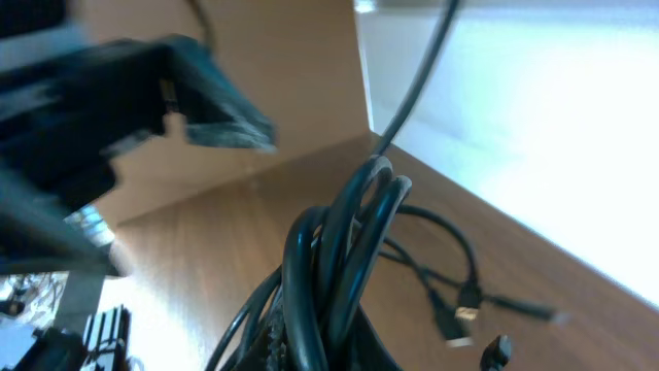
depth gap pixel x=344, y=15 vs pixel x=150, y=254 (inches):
5
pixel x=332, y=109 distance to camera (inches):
41
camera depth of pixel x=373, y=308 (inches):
22
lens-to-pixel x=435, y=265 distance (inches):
24
